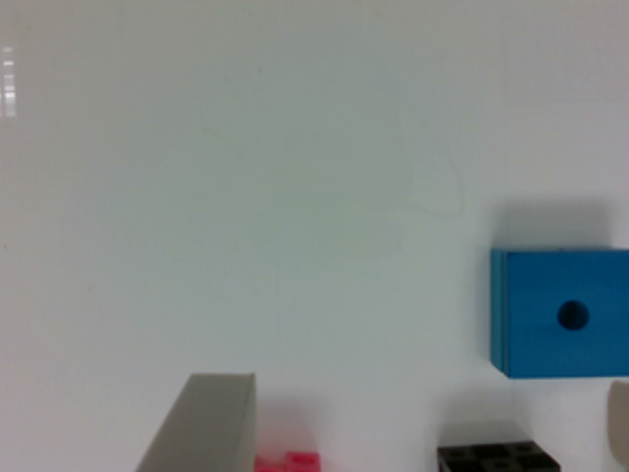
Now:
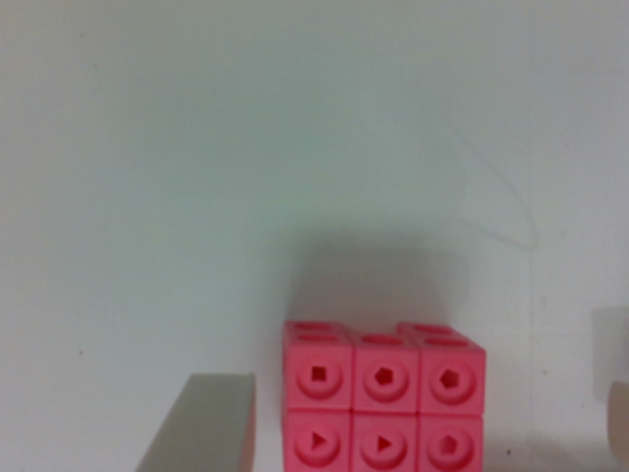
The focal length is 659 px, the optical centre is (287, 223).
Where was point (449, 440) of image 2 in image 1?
out of view
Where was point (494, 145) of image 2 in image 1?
[337, 347]
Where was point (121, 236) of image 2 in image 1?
[122, 408]
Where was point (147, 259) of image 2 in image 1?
[137, 421]
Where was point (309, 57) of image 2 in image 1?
[228, 300]
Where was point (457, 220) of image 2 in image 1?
[317, 392]
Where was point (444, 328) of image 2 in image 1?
[309, 457]
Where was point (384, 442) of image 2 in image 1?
out of view
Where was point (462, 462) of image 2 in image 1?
out of view
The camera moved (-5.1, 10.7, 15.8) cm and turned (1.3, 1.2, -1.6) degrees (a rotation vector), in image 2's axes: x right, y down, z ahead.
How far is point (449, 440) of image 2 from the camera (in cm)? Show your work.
Match in image 1: out of view, so can't triangulate
Depth by eye ~ 18.6 cm
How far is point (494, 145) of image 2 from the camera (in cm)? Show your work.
Match in image 1: (337, 347)
Lens distortion: small
Corrected for the turn = (337, 347) rotated by (-1.3, -1.2, 1.6) degrees = (320, 364)
Shift in y = 364 - 145 = 219 px
Pixels from centre = 364 - 223 = 141 px
Depth = (focal length * move down - pixels from centre * move ahead) / shift = (659 * 10.7 - 141 * 15.8) / 219 = (7051.3 - 2227.8) / 219 = 4823.5 / 219 = 22.0 cm
